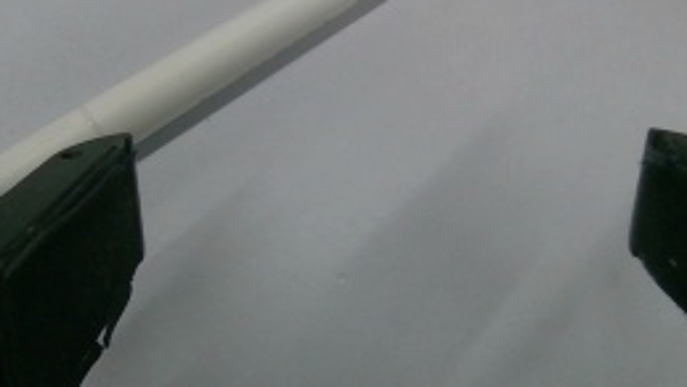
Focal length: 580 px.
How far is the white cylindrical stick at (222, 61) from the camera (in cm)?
13.1
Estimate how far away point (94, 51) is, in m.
0.140
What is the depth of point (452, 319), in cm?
11.4
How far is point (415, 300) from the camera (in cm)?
11.6
